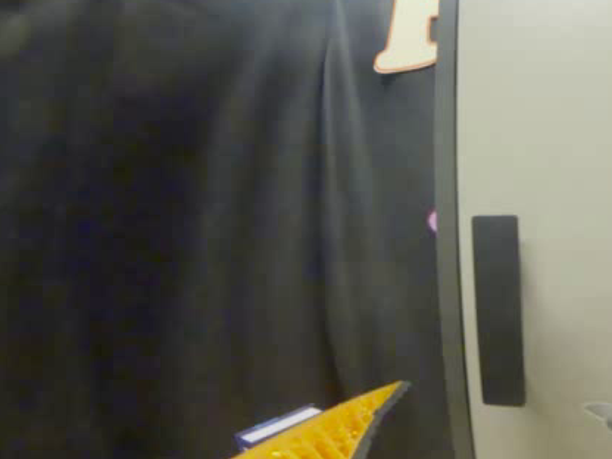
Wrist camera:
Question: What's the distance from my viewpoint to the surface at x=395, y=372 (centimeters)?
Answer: ~94.8 cm

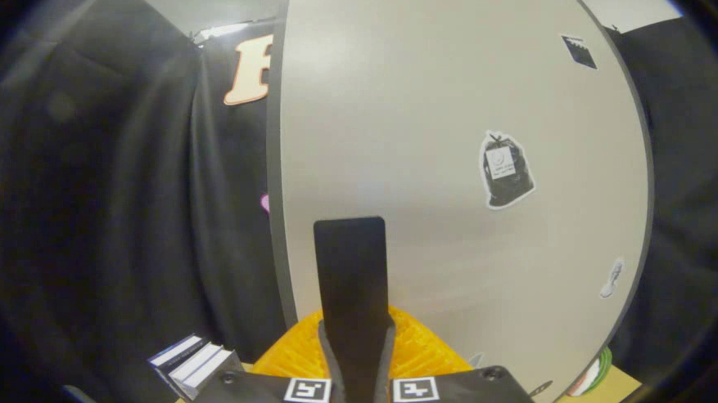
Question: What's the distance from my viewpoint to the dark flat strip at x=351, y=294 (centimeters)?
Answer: ~12.5 cm

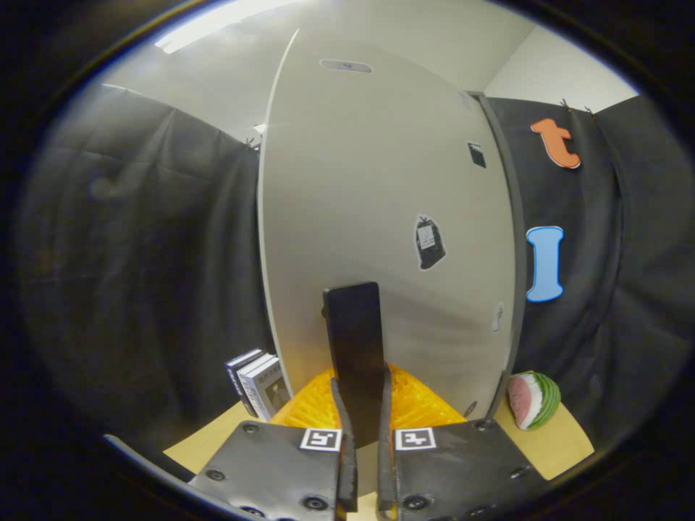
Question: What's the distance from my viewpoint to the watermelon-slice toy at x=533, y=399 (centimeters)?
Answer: ~37.5 cm

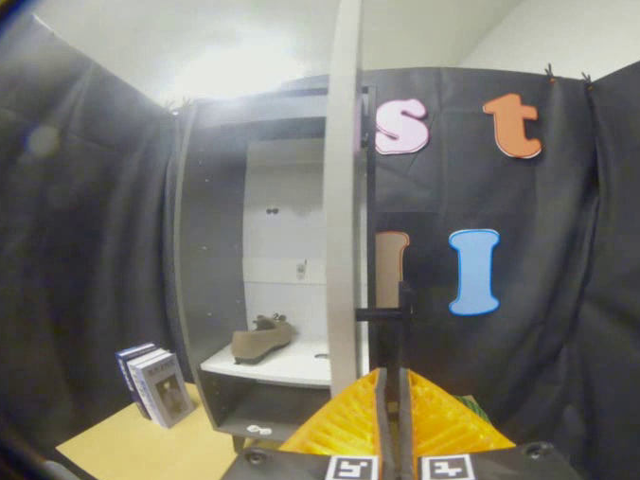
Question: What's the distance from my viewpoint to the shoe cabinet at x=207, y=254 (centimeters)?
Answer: ~66.8 cm

